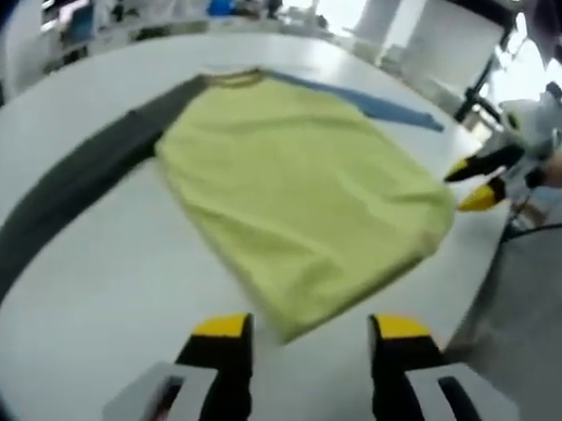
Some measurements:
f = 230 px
Q: Tell me how far into the scene pixel column 251, row 84 sits, measured from the camera. Use centimetres. No need to be exact. Number only.
A: 35
Q: Is pixel column 199, row 209 out past 6.9 cm from the camera?
A: yes
Q: If you measured from the camera, would the blue sleeve at pixel column 370, row 101 or the yellow-green shirt at pixel column 299, row 188 be closer?
A: yellow-green shirt
Q: Which of these is closer to the viewer: pixel column 465, row 189 or pixel column 313, row 313?
A: pixel column 313, row 313
Q: Which object lies further away from the lens, the white table at pixel column 115, row 291 or pixel column 175, row 135?
A: pixel column 175, row 135
